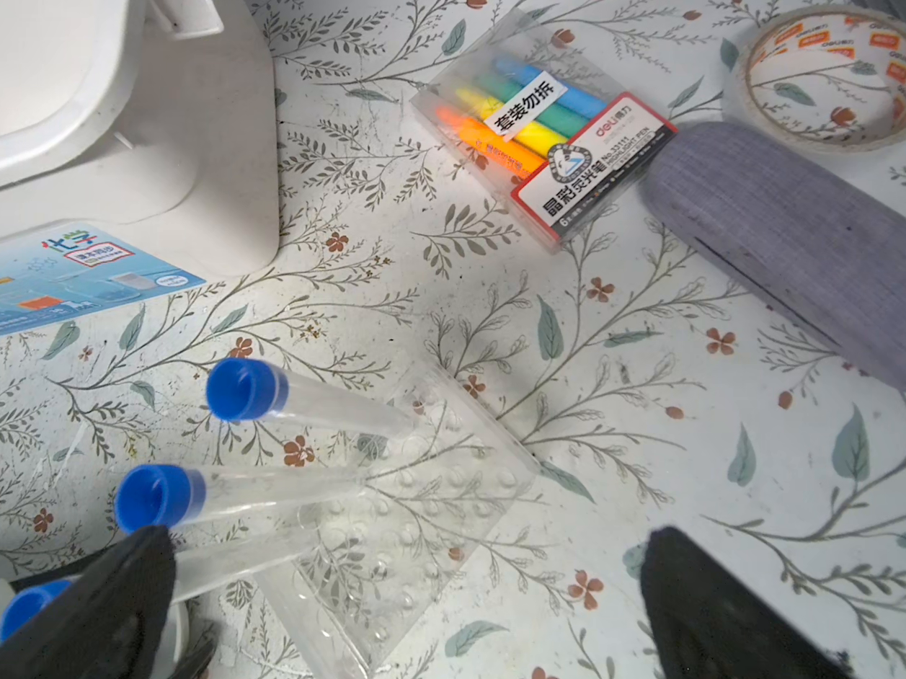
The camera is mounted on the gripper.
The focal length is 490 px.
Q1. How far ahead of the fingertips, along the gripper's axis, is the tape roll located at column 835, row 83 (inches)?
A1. 9.0 inches ahead.

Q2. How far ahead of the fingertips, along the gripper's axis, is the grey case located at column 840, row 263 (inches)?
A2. 5.1 inches ahead.

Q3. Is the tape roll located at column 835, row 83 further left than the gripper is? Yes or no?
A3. No.

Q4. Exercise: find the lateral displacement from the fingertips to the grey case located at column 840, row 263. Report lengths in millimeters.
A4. It's 193 millimeters to the right.

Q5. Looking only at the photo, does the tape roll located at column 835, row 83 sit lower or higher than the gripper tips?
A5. In the photo, the tape roll located at column 835, row 83 appears higher than the gripper tips.

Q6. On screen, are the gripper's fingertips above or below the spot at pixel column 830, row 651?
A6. The gripper's fingertips appear above the spot at pixel column 830, row 651 in the frame.

